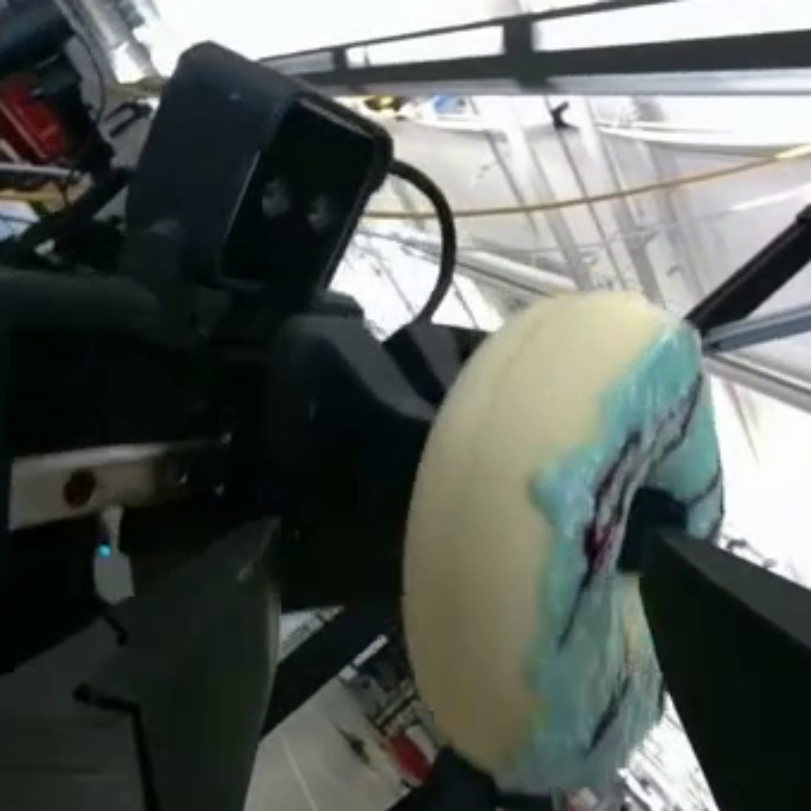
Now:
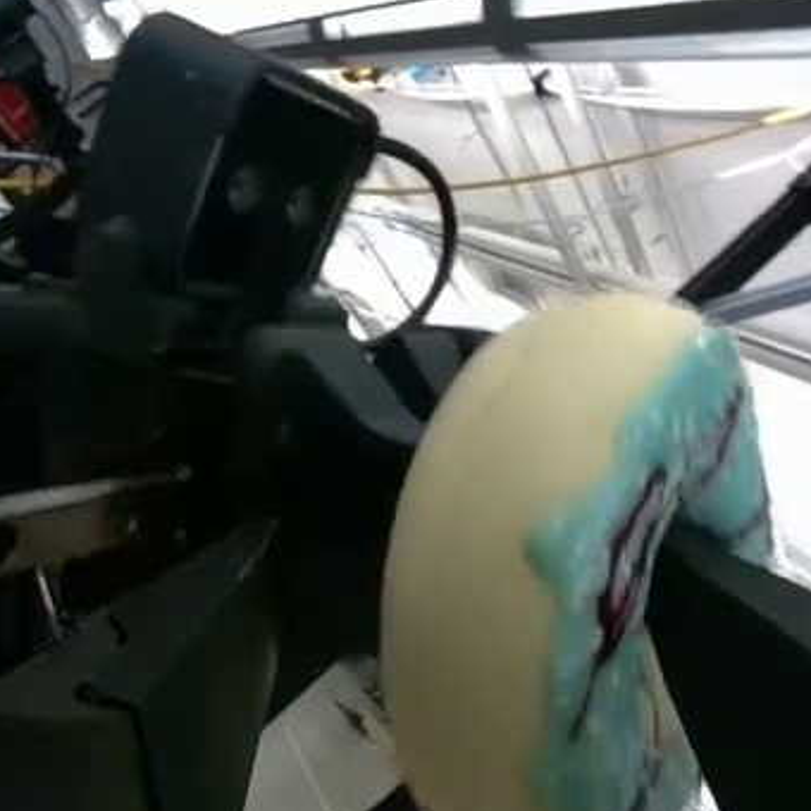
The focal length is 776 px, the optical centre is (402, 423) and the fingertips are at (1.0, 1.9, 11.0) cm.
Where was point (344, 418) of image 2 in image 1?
[365, 397]
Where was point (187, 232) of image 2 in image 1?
[225, 234]
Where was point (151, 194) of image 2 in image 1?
[193, 201]
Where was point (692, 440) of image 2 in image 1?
[661, 413]
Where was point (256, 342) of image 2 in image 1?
[292, 327]
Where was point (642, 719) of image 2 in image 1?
[616, 634]
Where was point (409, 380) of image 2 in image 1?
[418, 371]
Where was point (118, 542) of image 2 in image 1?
[168, 495]
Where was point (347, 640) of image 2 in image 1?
[366, 586]
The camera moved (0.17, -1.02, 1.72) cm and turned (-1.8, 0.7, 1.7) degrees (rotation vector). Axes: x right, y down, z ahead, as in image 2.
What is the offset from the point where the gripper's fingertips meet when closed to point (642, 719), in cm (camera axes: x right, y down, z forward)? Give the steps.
In image 1: (616, 634)
Lens distortion: small
Corrected for the turn = (616, 634) rotated by (1.8, -0.7, -1.7) degrees = (610, 601)
Parallax in y = 601 - 719 = -118 px
Pixels from centre = 601 - 423 = 178 px
Depth = (focal length * move down - pixels from centre * move ahead) / parallax = (776 * (-1.02) - 178 * 1.72) / (-118) = (-791.52 - 306.16) / (-118) = -1097.68 / (-118) = 9.3 cm
Right of the camera = (x - centre x) * depth / focal length = (642 - 402) * 9.3 / 776 = 2.9 cm
Down from the camera = (y - centre y) * depth / focal length = (719 - 423) * 9.3 / 776 = 3.5 cm
From the fingertips = (right, down, depth) - fingertips = (2.9, 3.5, 9.3) - (1.0, 1.9, 11.0) = (1.9, 1.6, -1.7) cm
Between the fingers? maybe
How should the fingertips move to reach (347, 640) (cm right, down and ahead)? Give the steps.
In image 1: (366, 586)
Lens distortion: small
Corrected for the turn = (366, 586) rotated by (1.8, -0.7, -1.7) degrees = (361, 562)
Parallax in y = 562 - 640 = -78 px
Pixels from centre = 562 - 423 = 139 px
Depth = (focal length * move down - pixels from centre * move ahead) / parallax = (776 * (-1.02) - 139 * 1.72) / (-78) = (-791.52 - 239.08) / (-78) = -1030.6 / (-78) = 13.2 cm
Right of the camera = (x - centre x) * depth / focal length = (347 - 402) * 13.2 / 776 = -0.9 cm
Down from the camera = (y - centre y) * depth / focal length = (640 - 423) * 13.2 / 776 = 3.7 cm
From the fingertips = (right, down, depth) - fingertips = (-0.9, 3.7, 13.2) - (1.0, 1.9, 11.0) = (-1.9, 1.8, 2.2) cm
Between the fingers? no
